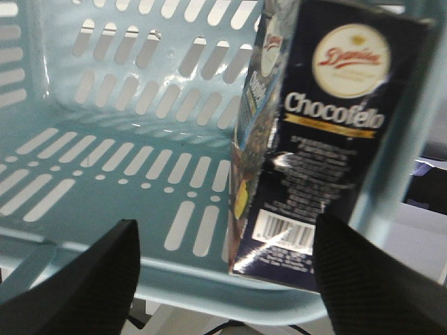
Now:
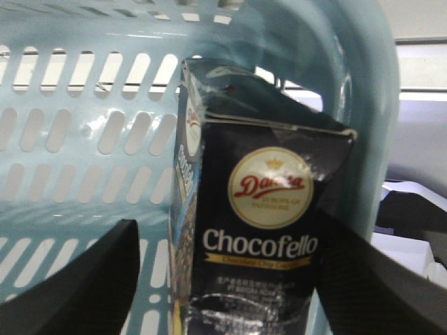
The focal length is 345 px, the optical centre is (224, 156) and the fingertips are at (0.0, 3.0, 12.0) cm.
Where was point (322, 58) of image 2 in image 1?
out of view
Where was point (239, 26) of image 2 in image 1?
out of view
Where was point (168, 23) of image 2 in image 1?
out of view
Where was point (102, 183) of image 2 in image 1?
[178, 103]
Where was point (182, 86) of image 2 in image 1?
[263, 15]
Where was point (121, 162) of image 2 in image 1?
[197, 86]
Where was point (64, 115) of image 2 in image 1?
[155, 34]
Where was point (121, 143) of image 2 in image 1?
[200, 67]
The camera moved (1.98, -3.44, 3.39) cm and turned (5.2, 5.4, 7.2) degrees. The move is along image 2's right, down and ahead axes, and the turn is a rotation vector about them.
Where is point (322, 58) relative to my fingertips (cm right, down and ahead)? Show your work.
In image 1: out of view, so can't triangulate
Estimated depth ≈ 12.5 cm
Right of the camera = (x - centre x) × depth / focal length = (322 - 224) × 12.5 / 345 = 3.6 cm
Down from the camera = (y - centre y) × depth / focal length = (58 - 156) × 12.5 / 345 = -3.6 cm
From the fingertips = (right, down, depth) - fingertips = (3.6, -3.6, 12.5) - (0.0, 3.0, 12.0) = (3.6, -6.6, 0.5) cm
Between the fingers? no
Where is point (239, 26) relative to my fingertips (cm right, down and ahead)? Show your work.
In image 1: out of view, so can't triangulate
Estimated depth ≈ 18.9 cm
Right of the camera = (x - centre x) × depth / focal length = (239 - 224) × 18.9 / 345 = 0.8 cm
Down from the camera = (y - centre y) × depth / focal length = (26 - 156) × 18.9 / 345 = -7.1 cm
From the fingertips = (right, down, depth) - fingertips = (0.8, -7.1, 18.9) - (0.0, 3.0, 12.0) = (0.8, -10.1, 6.9) cm
Between the fingers? no
